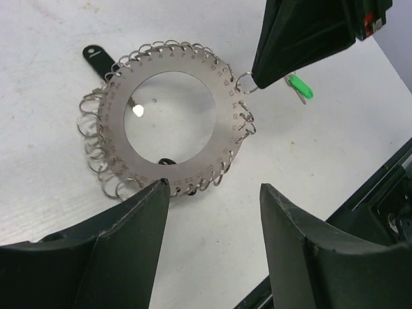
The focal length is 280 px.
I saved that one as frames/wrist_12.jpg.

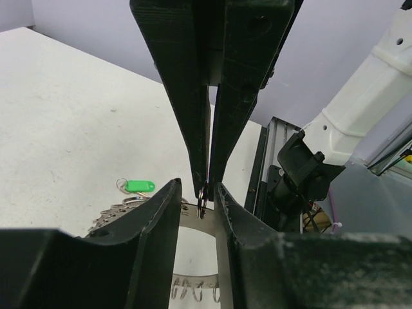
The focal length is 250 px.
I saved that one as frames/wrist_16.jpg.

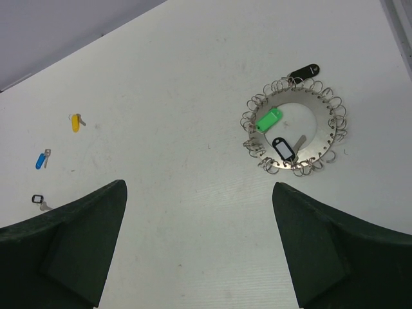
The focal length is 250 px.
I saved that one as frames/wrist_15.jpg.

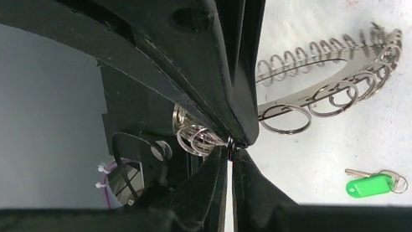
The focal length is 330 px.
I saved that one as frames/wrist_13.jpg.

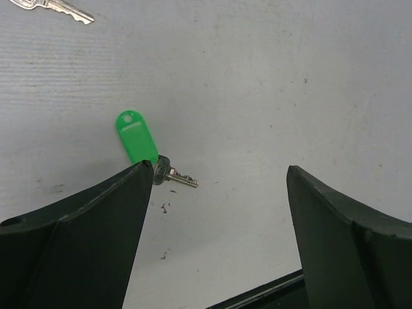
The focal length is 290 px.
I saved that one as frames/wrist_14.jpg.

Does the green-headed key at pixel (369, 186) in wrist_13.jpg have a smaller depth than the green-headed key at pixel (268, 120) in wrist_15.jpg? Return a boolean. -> true
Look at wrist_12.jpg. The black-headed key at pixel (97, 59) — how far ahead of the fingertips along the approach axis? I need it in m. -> 0.172 metres
